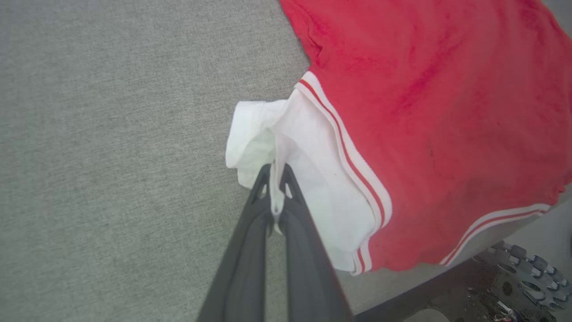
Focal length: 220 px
the spot at pixel (171, 187) distance from lens: 14 cm.
nearer of the garment at (424, 133) and the spot at pixel (112, 295): The spot at pixel (112, 295).
the spot at pixel (171, 187) to the garment at (424, 133) straight line: 19 cm.
distance from camera to the spot at pixel (164, 25): 17 cm.
distance between the spot at pixel (519, 104) and the spot at pixel (75, 309): 39 cm.
